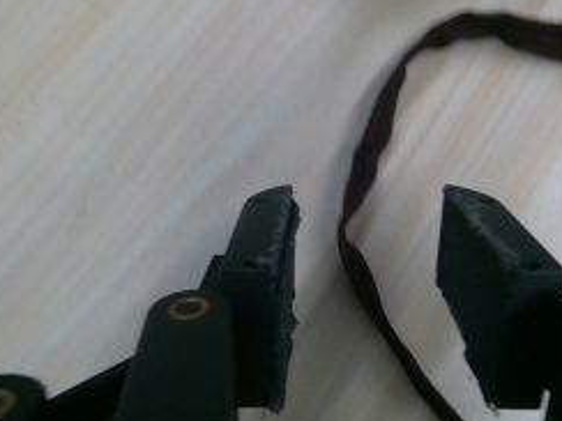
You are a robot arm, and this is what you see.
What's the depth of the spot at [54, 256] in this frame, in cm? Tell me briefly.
Estimated at 14.2 cm.
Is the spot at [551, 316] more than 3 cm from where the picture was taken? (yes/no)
Yes
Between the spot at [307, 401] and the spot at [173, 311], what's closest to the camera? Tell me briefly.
The spot at [173, 311] is closest.
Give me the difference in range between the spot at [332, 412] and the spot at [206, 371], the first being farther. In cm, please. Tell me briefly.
About 6.5 cm.
